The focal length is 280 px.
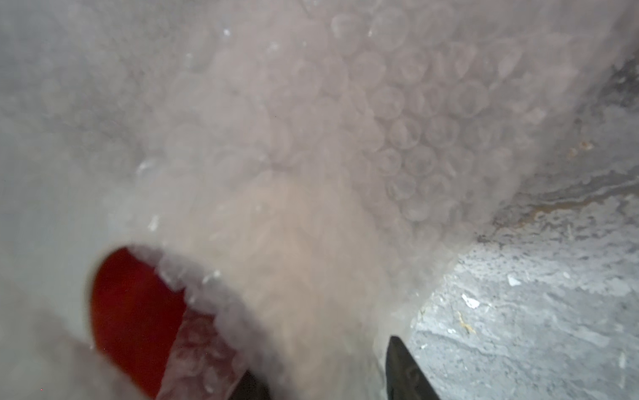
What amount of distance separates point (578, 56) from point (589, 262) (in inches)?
2.75

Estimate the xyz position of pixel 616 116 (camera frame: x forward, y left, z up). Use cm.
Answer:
(8.9, -10.0, 2.6)

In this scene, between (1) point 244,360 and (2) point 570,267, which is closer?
(1) point 244,360

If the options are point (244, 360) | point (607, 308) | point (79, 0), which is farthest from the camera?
point (79, 0)

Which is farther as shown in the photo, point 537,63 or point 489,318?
point 489,318

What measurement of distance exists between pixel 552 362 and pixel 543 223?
5.8 centimetres

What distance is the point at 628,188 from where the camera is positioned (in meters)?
0.092

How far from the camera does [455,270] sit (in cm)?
12.4

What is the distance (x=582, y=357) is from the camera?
11.1cm

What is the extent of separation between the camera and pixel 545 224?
105 millimetres

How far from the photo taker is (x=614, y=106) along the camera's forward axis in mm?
88

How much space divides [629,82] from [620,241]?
0.051 metres

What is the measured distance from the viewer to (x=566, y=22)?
0.290ft

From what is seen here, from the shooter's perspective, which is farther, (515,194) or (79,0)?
(79,0)

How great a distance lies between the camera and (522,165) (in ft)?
0.341

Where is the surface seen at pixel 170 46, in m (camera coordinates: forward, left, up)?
(0.163, 0.084, 0.081)

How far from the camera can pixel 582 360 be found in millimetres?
111

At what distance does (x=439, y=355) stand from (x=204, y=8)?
7.95 inches

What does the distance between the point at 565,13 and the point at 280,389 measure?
5.47 inches

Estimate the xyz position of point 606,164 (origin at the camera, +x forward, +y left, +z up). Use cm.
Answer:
(9.3, -10.0, 1.2)

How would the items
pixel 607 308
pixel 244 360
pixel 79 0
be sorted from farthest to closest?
1. pixel 79 0
2. pixel 607 308
3. pixel 244 360

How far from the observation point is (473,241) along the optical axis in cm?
11.8

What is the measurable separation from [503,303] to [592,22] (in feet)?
0.332
